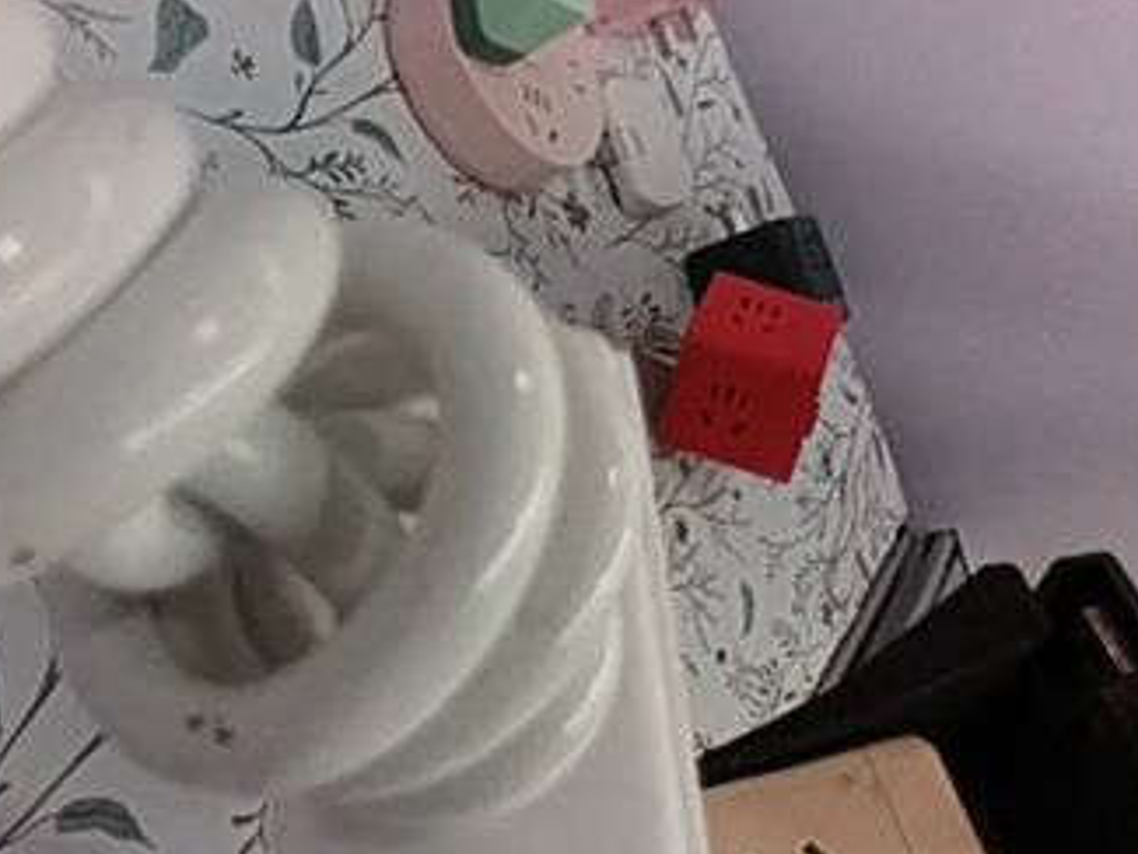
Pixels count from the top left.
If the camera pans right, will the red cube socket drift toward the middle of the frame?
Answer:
yes
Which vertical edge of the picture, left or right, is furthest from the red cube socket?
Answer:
left
